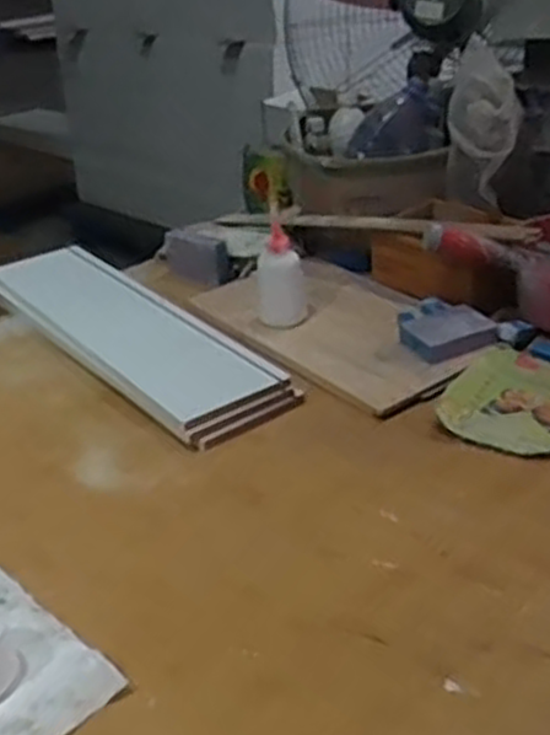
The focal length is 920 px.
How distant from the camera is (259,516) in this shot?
0.866 m

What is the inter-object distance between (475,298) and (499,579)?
482mm

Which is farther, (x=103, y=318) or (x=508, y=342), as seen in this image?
(x=103, y=318)

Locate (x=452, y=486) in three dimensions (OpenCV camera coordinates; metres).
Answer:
(0.169, 0.112, 0.885)

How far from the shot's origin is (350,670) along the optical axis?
0.709 m

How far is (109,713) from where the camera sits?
685 mm

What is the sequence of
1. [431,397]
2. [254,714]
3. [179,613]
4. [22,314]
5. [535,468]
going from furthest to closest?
[22,314], [431,397], [535,468], [179,613], [254,714]

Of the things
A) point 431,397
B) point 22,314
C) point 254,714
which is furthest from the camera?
point 22,314

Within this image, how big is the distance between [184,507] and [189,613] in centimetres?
14.1

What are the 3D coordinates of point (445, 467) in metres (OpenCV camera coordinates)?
(0.168, 0.098, 0.918)

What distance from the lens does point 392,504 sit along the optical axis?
0.872 metres

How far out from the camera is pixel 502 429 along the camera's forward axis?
3.169 feet

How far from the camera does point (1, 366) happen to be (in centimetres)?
114.3

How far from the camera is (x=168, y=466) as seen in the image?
3.102 feet

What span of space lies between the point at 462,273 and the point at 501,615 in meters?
0.515

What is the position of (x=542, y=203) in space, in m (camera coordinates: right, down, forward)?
(0.381, -0.233, 1.285)

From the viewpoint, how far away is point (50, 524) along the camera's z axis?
87.0cm

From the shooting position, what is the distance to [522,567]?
0.784m

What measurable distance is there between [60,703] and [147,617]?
0.095 metres

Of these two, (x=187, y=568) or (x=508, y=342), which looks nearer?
(x=187, y=568)

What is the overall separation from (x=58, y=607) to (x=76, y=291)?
0.605 metres

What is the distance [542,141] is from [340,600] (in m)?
0.814
